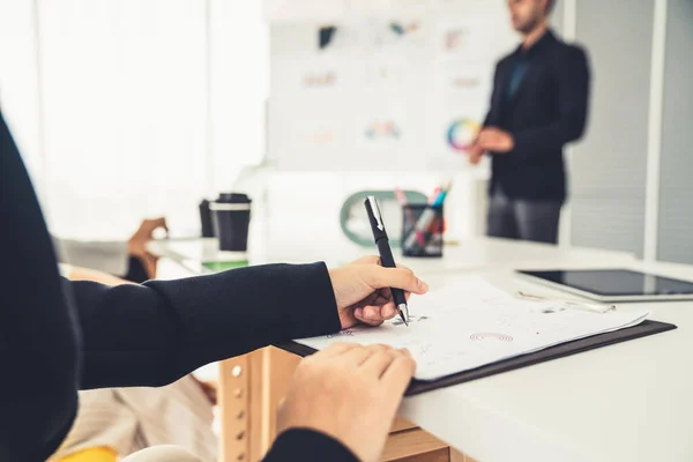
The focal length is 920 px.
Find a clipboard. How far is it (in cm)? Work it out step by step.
Location: (521, 358)
Edges: (282, 348), (673, 327)
Apparent size = √((673 − 282)² + (348 − 327)²) = 392 px
Actual size ≈ 34.0 cm
Depth = focal length × actual size / apparent size = 920 × 34.0 / 392 = 79.8 cm
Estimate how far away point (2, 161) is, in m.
0.636
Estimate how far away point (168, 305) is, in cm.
83.1
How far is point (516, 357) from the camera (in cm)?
78.5
